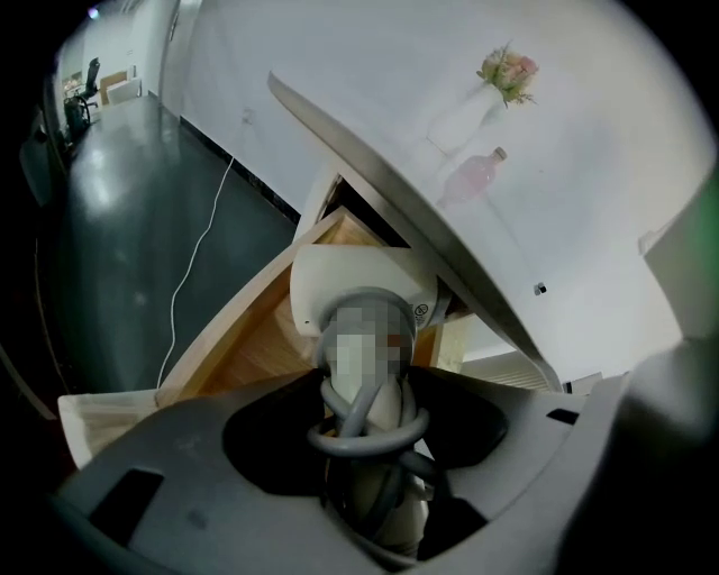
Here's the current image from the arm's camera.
nearer the camera? the spot at pixel (249, 179) or the hair dryer at (351, 280)
The hair dryer at (351, 280)
From the camera, how far is the spot at pixel (466, 368)? Answer in cm.
60.3 centimetres
Less than 20 centimetres between the lens and the spot at pixel (360, 313)?
Yes
Looking at this photo, what's the depth of the spot at pixel (347, 261)? Answer in cm.
10.1 centimetres
How far does the camera sit from the spot at pixel (292, 217)? Answer in cm.
88.5 centimetres
distance from camera to the spot at pixel (354, 273)? Answer in cm.
9.9 centimetres
What distance separates the spot at pixel (297, 264) from the camera? Answer in cm.
10.0 centimetres
distance from the hair dryer at (351, 280) to the spot at pixel (347, 261)? Answer in cm.
1.2 centimetres
